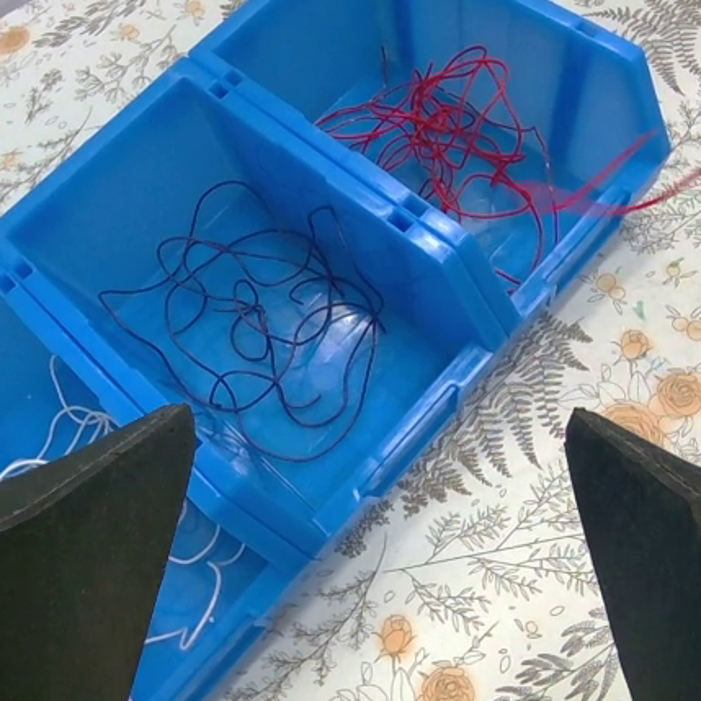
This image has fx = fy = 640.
Operator: To center the gripper on the blue plastic bin @ (303,46), go left or right? Answer in JSON.
Robot: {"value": "left"}
Operator: would 170mm of forward travel leave the gripper short of the blue plastic bin @ (303,46)
Answer in JSON.
Robot: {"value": true}
